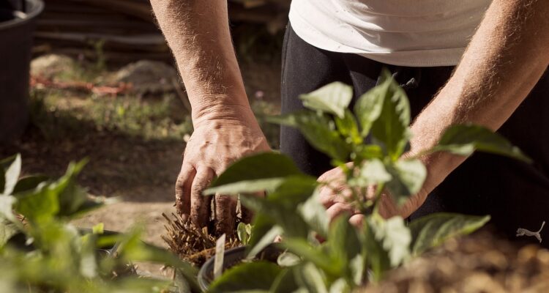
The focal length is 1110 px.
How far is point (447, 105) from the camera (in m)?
1.687
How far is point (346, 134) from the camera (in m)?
1.239
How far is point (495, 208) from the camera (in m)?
1.975
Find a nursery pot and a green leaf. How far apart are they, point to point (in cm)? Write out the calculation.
Nursery pot: at (233, 261), depth ≈ 136.3 cm
Green leaf: at (477, 142), depth ≈ 116.0 cm
Difference in the image plane ≈ 30.0 cm
Depth difference = 136.3 − 116.0 = 20.3 cm
Total distance = √(difference in the image plane² + depth difference²) = √(30.0² + 20.3²) = 36.2 cm
